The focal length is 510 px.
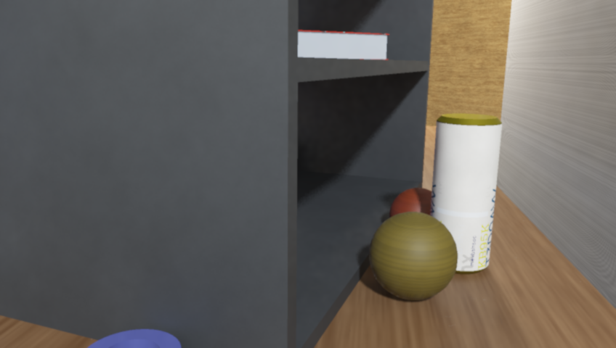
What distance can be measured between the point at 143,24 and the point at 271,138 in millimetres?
93

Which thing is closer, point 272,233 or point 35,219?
point 272,233

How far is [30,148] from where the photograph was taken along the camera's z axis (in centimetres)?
31.5

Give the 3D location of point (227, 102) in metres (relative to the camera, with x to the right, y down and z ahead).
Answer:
(-0.041, -0.037, 0.259)

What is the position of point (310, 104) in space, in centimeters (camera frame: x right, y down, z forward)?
(0.4, -10.4, 75.6)

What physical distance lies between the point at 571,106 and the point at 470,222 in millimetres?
630

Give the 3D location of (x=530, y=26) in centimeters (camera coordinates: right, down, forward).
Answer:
(52.4, -34.8, 119.1)

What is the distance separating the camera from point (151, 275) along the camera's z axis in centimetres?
30.0

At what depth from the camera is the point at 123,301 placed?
313 mm

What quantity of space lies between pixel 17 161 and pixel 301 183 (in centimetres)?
41.7

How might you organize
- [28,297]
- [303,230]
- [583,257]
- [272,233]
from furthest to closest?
1. [583,257]
2. [303,230]
3. [28,297]
4. [272,233]

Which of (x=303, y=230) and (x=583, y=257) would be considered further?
(x=583, y=257)

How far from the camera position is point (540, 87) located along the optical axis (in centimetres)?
110.5

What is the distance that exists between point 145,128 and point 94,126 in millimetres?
36

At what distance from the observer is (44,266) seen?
33.2cm

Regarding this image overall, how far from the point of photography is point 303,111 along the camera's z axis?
76.2 centimetres

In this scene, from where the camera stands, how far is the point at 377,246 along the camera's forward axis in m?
0.374

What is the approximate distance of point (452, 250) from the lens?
0.367m

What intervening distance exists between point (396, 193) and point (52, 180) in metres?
0.434

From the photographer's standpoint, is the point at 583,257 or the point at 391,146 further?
the point at 583,257

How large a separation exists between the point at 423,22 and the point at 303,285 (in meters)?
0.439

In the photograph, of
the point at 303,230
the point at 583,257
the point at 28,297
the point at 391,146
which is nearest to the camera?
the point at 28,297

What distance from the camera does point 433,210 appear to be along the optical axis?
1.450ft
